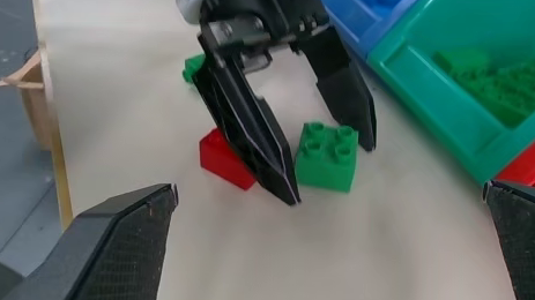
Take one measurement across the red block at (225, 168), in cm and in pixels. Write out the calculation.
Real size ≈ 3.1 cm
Edge pixels: (202, 138), (239, 187)
Size in pixels = √((239 − 202)² + (187 − 138)²) = 61 px
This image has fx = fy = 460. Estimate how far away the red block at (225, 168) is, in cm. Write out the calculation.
Distance from the camera = focal length × real size ÷ size in pixels = 460 × 3.1 ÷ 61 = 23.4 cm
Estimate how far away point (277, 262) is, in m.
0.21
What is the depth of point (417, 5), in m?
0.28
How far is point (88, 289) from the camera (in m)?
0.06
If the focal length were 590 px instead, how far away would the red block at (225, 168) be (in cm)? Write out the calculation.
Distance from the camera = focal length × real size ÷ size in pixels = 590 × 3.1 ÷ 61 = 30.0 cm
